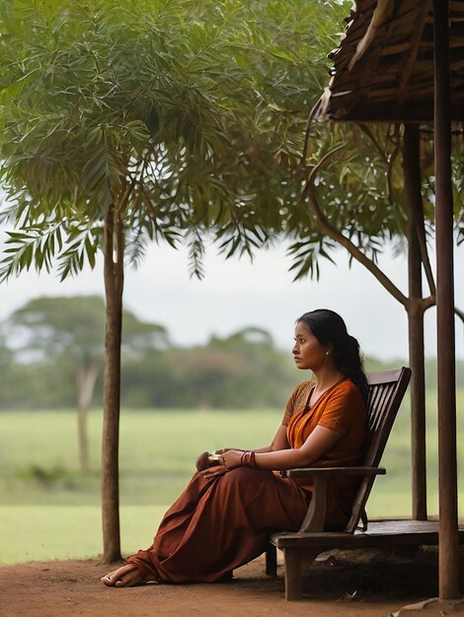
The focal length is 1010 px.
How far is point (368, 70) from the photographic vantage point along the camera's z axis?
4812mm

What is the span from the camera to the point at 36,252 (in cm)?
631

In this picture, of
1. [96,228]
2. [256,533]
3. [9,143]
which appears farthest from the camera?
[96,228]

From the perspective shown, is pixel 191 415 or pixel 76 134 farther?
pixel 191 415

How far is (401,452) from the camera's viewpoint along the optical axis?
63.0 feet

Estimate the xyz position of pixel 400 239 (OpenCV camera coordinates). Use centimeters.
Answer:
(143, -59, 854)

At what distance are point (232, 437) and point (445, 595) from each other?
51.7ft

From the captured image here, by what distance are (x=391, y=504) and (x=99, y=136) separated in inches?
586

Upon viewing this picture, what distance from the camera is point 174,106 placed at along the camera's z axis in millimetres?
5711

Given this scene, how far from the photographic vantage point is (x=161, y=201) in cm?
685

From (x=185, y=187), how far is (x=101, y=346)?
14366 millimetres

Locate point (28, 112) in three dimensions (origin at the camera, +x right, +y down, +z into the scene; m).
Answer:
(-1.16, -1.12, 5.73)

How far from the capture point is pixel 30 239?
6344mm

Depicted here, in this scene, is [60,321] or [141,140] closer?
[141,140]

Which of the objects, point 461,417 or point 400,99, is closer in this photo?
point 400,99

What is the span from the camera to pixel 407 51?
15.8ft

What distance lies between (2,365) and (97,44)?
14486 mm

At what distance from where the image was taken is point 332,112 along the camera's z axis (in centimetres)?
489

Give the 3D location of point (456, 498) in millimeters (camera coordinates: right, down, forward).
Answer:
(909, 769, 4074)

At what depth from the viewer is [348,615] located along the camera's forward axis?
4.18m

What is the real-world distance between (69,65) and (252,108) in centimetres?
148

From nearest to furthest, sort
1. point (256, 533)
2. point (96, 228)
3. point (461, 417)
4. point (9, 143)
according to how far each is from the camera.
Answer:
1. point (256, 533)
2. point (9, 143)
3. point (96, 228)
4. point (461, 417)

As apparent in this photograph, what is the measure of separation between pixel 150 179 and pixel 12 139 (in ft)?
3.56
